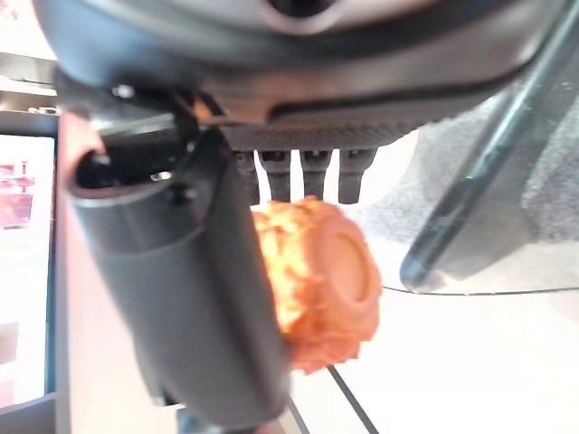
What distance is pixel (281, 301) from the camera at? Approx. 100 millimeters
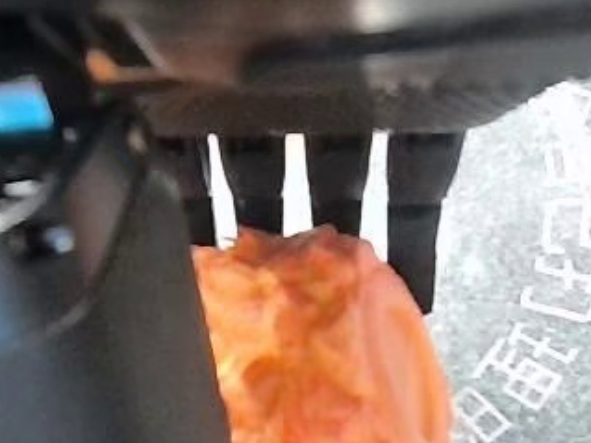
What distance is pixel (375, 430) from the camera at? Approx. 97 millimeters
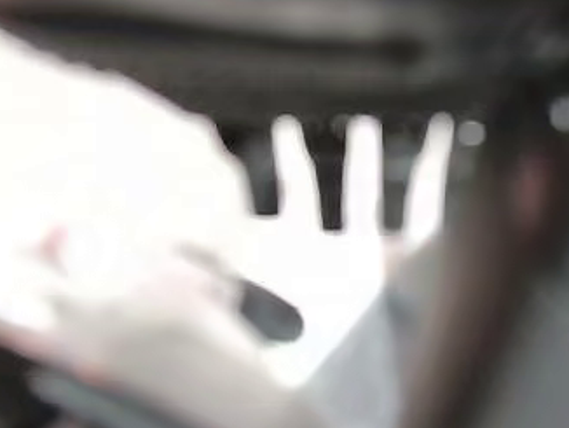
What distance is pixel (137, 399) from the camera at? Approx. 79 millimeters
